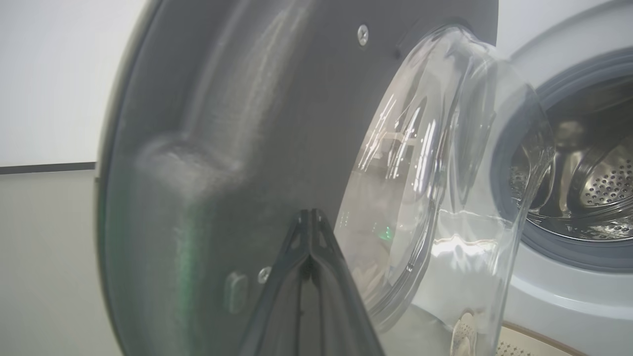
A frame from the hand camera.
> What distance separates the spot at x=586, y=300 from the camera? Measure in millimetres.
416 mm
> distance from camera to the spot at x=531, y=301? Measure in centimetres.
45.3 cm
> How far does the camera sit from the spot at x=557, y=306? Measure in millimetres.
432 mm
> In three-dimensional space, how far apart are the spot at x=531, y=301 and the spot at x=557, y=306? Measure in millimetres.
40 mm
